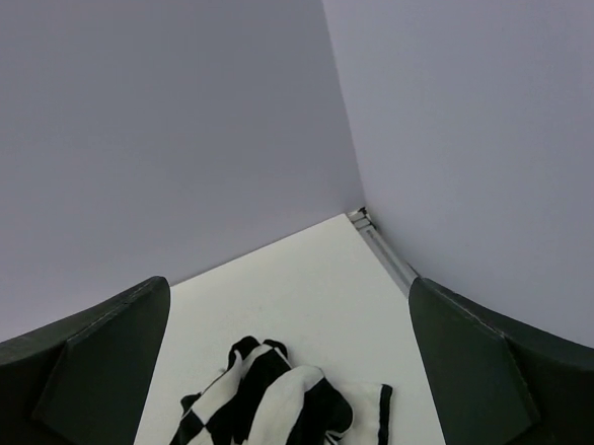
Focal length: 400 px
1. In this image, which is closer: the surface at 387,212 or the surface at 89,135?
surface at 89,135
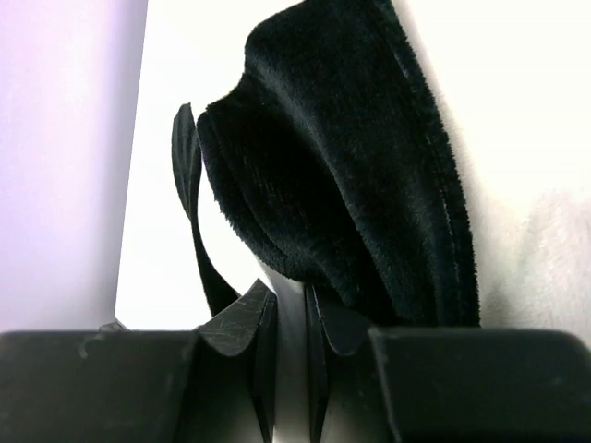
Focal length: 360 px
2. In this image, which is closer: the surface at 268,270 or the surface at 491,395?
surface at 491,395
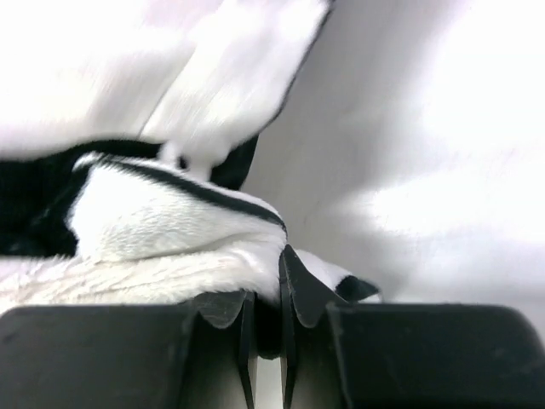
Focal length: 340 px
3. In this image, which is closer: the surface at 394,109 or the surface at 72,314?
surface at 72,314
